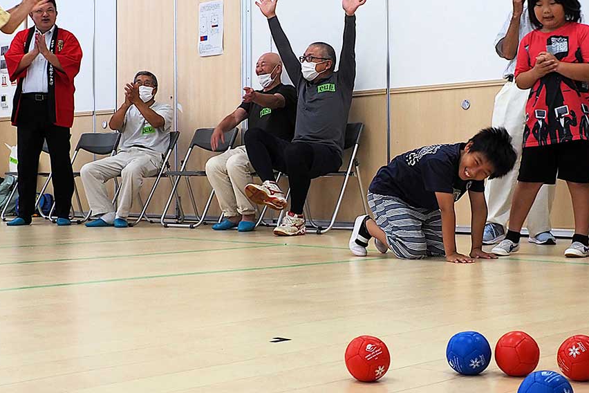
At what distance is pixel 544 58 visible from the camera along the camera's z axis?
4.19 meters

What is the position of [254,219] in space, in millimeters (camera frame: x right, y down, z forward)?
(-288, 165, 6474)

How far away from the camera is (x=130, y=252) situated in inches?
178

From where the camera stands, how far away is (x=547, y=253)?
14.3 feet

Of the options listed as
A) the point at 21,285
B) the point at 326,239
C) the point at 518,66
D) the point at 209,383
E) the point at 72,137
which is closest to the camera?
the point at 209,383

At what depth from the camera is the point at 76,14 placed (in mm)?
8468

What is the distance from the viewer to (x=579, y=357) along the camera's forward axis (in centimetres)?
159

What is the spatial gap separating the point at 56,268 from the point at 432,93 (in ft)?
10.1

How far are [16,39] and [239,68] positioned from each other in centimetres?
177

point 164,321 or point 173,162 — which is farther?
point 173,162

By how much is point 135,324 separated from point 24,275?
1314mm

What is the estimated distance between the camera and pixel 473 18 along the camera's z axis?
5.70m

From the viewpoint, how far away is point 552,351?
1880 mm

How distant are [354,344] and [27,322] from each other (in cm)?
101

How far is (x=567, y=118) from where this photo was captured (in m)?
4.20

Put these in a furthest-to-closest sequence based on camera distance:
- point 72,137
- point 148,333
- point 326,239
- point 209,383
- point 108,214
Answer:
1. point 72,137
2. point 108,214
3. point 326,239
4. point 148,333
5. point 209,383

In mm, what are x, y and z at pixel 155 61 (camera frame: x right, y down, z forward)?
(-1205, -1169, 7852)

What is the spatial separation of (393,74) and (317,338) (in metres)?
4.31

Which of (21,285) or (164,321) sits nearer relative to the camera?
(164,321)

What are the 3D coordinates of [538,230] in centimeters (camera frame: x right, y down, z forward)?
(133, 19, 495)

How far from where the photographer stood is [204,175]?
264 inches

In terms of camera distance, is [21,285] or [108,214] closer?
[21,285]

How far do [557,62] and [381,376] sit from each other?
2954 millimetres
